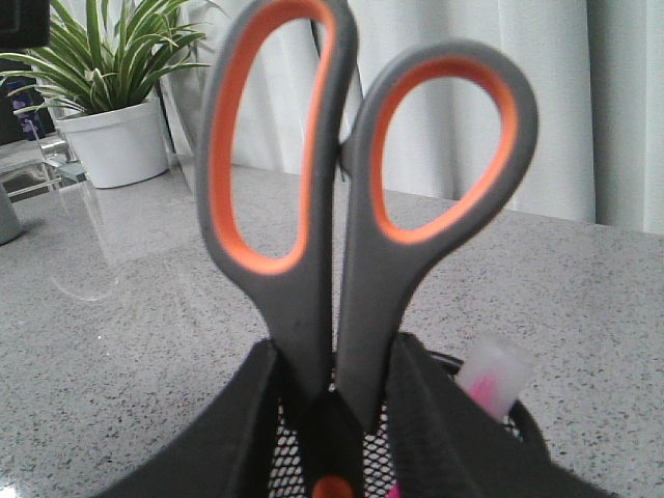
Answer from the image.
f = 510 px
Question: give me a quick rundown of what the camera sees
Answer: A pair of grey scissors with orange-lined handles stands upright close to the camera, in front of a dark mesh holder. A leafy green plant in a white pot sits further back on the left. Behind the speckled grey surface there's a pale, vertically folded backdrop that looks like a curtain.

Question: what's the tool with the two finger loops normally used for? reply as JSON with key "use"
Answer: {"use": "cutting things like paper or tape"}

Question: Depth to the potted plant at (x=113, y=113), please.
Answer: 852 millimetres, roughly.

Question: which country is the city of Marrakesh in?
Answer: Morocco

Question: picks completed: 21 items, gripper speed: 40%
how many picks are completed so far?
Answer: 21 items

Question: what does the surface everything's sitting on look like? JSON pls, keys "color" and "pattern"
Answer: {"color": "grey", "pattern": "speckled"}

